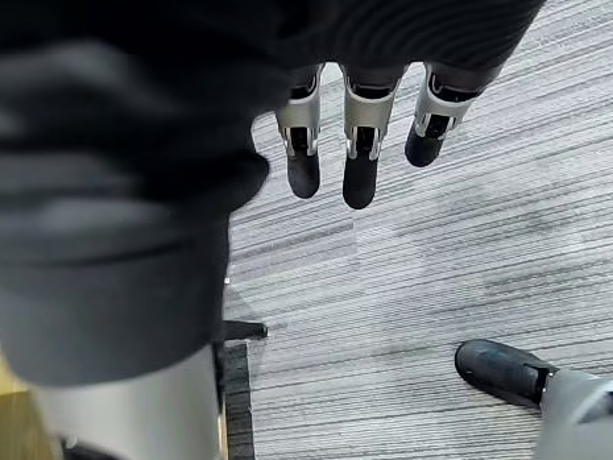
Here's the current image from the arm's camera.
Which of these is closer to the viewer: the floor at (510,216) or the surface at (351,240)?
The floor at (510,216).
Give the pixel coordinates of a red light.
No red light in view.
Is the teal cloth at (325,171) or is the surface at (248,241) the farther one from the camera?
Not in the image.
